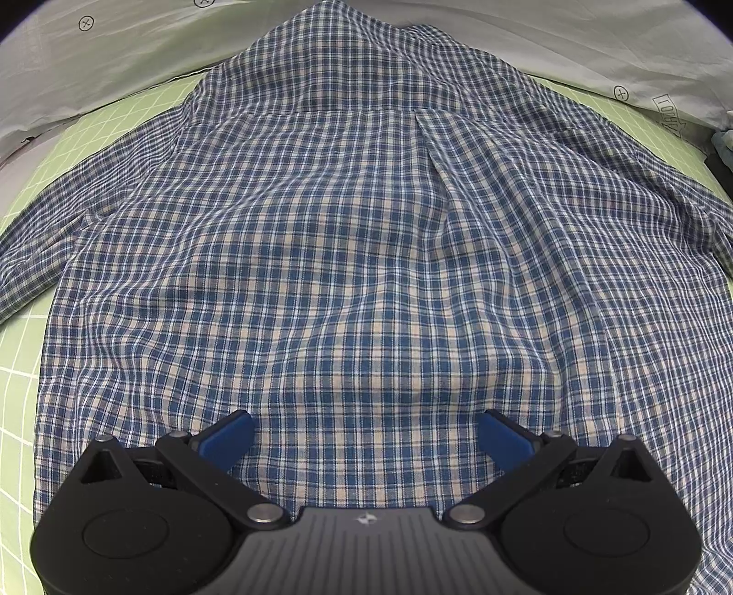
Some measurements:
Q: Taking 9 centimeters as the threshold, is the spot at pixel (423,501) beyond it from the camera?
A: yes
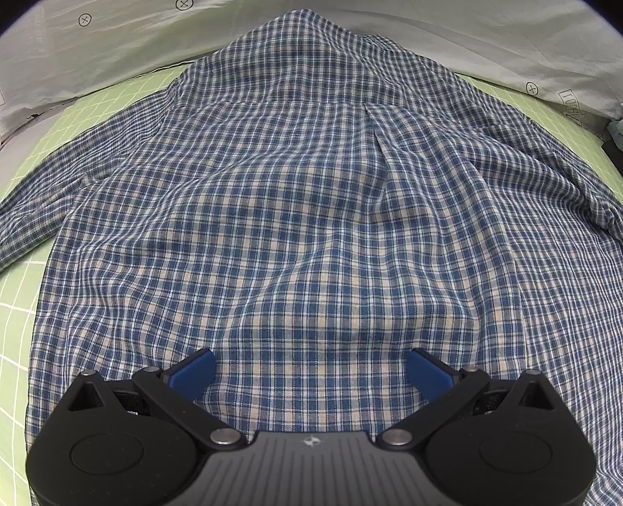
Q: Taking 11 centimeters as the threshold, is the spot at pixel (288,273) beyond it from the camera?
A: yes
